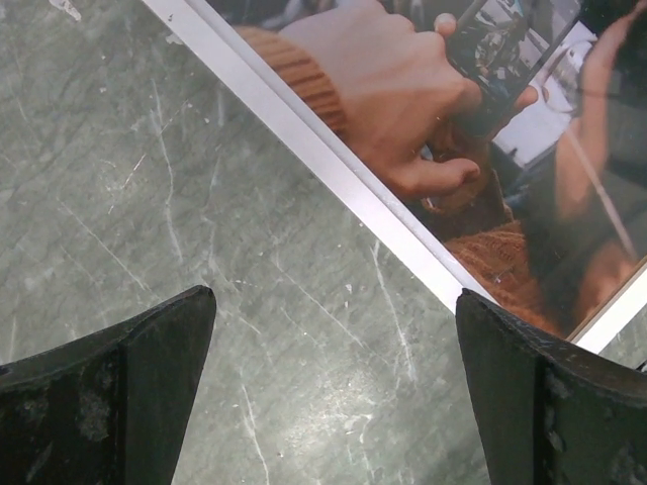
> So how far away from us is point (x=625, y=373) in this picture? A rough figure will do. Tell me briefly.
Depth: 8 cm.
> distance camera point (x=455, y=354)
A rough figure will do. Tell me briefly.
The depth is 34 cm.
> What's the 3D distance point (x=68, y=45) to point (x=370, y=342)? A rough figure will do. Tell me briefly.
Straight line: 31 cm.
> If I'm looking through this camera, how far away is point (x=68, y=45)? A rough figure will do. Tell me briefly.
That's 32 cm.
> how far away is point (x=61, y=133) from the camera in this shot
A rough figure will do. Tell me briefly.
Depth: 32 cm.
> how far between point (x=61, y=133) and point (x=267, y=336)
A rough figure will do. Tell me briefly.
Roughly 21 cm in a straight line.
